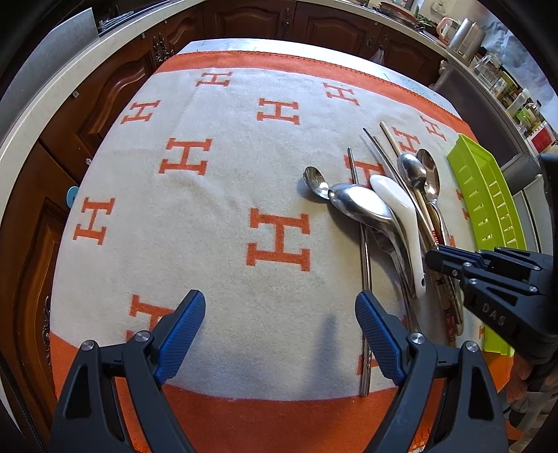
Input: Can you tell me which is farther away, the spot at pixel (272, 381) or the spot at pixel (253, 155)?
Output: The spot at pixel (253, 155)
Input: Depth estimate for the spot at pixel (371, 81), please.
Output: Around 11 inches
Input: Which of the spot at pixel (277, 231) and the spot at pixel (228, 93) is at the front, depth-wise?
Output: The spot at pixel (277, 231)
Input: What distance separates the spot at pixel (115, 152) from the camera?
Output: Around 7 inches
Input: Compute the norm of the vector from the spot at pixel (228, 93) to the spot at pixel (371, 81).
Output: Around 10 inches
